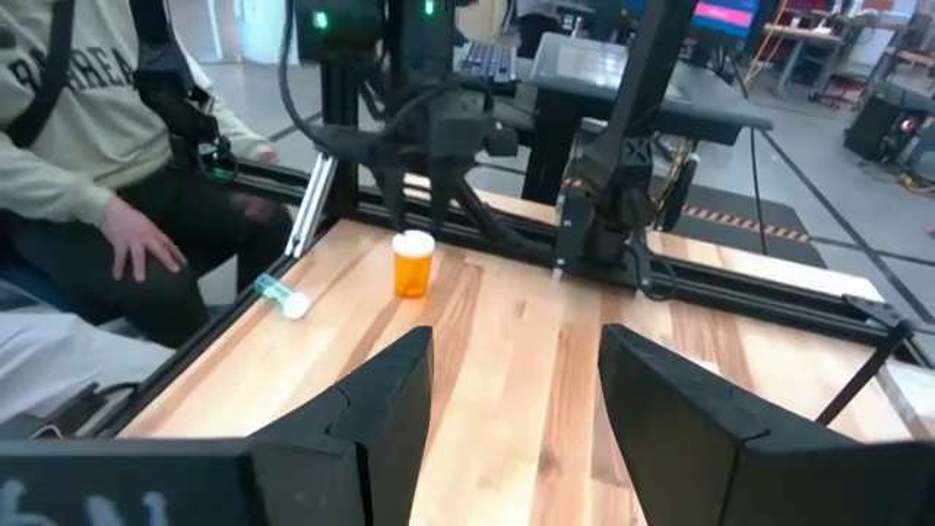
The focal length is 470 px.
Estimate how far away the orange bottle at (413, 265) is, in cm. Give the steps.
Real span ≈ 7.7 cm
Edge pixels: (413, 230), (413, 297)
Apparent span = 297 − 230 = 67 px
Distance from the camera = focal length × real span ÷ apparent span = 470 × 7.7 ÷ 67 = 54.0 cm
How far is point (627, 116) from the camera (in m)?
0.517
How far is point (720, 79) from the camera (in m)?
1.127
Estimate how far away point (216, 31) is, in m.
3.749
